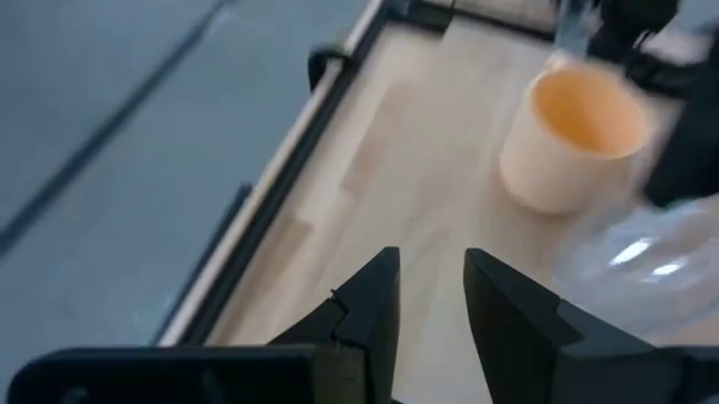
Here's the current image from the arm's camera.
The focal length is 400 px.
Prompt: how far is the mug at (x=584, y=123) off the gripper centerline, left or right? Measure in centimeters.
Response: 13.4 cm right

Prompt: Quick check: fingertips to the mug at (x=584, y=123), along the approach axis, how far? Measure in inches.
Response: 8.4 in

